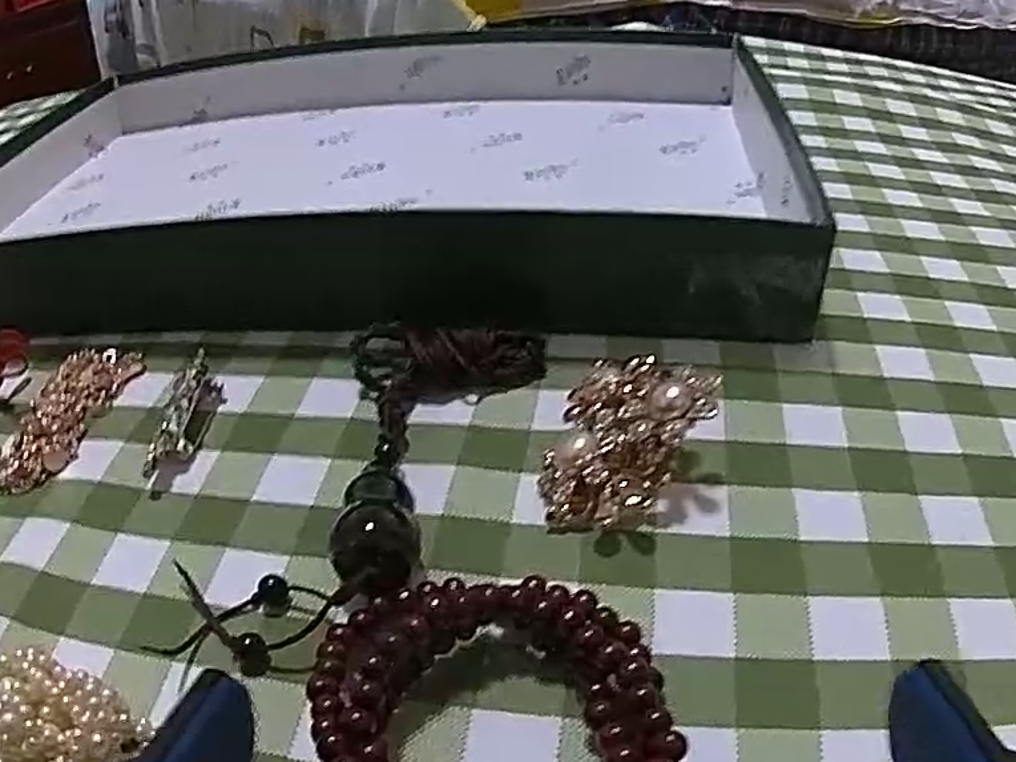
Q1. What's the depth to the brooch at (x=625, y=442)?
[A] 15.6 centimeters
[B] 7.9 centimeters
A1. A

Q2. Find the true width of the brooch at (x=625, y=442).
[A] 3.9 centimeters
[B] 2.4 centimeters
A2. B

